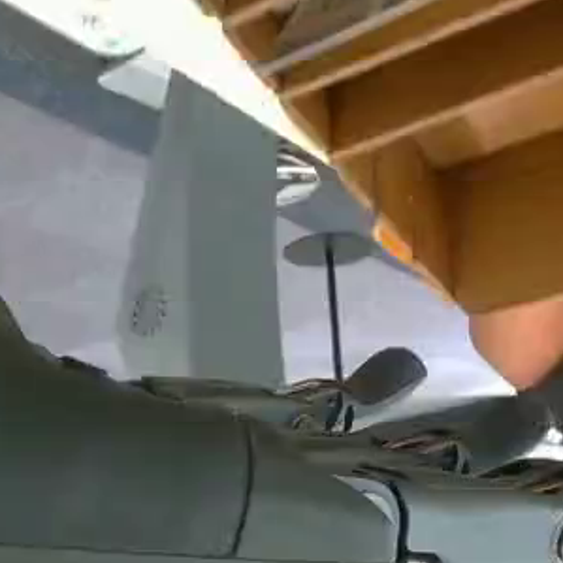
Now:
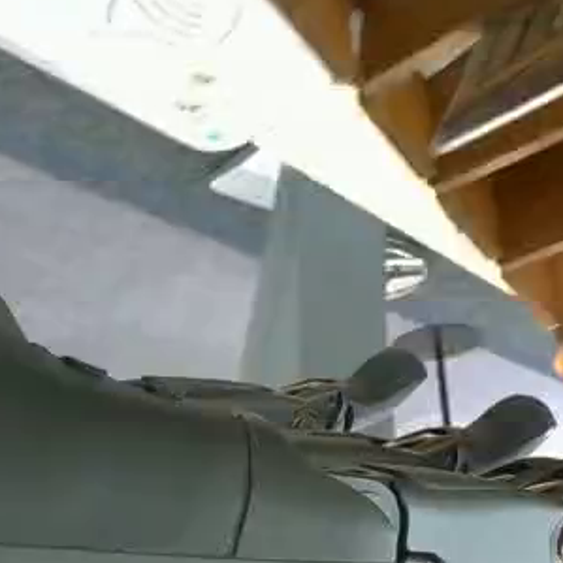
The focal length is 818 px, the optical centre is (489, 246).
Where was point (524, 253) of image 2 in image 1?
[345, 146]
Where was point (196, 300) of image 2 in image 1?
[81, 197]
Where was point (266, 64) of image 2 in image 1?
out of view
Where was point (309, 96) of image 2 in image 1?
[187, 22]
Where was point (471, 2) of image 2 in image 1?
out of view
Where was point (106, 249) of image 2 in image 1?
out of view
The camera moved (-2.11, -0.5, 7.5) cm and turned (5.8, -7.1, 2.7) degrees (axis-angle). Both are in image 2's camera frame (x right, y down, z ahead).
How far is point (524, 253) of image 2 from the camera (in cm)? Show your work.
In image 1: (345, 146)
Lens distortion: small
Without the rotation = (345, 146) rotated by (-5.8, 7.1, -2.7) degrees = (446, 235)
Shift in x = 446 - 524 = -78 px
Pixels from centre = 446 - 489 = -43 px
Depth = (focal length * move right - pixels from centre * move ahead) / shift = (818 * (-2.11) - (-43) * 7.5) / (-78) = (-1725.98 - (-322.5)) / (-78) = -1403.48 / (-78) = 18.0 cm
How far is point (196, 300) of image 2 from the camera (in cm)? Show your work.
In image 1: (81, 197)
Lens distortion: small
Without the rotation = (81, 197) rotated by (-5.8, 7.1, -2.7) degrees = (201, 296)
Shift in x = 201 - 196 = 5 px, too small to triangulate
Estimated depth ≈ 207.6 cm
